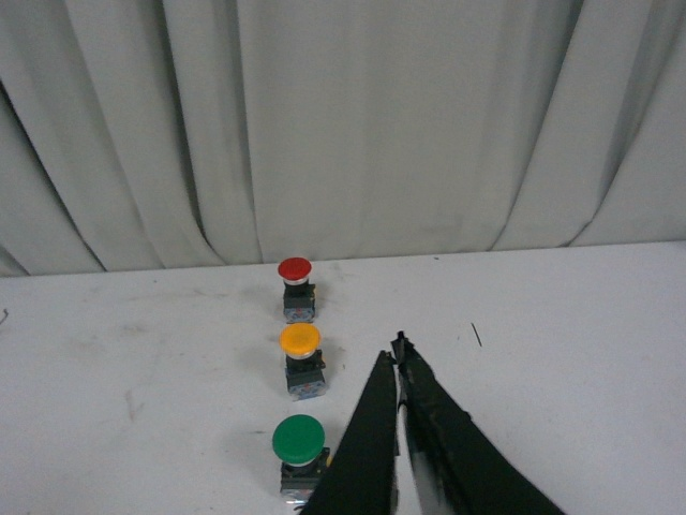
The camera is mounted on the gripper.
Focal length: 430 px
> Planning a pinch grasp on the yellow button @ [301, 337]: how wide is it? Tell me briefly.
The yellow button @ [301, 337] is approximately 3.6 centimetres in width.
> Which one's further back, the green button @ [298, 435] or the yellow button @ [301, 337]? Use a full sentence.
Measured from the camera, the farther of the green button @ [298, 435] and the yellow button @ [301, 337] is the yellow button.
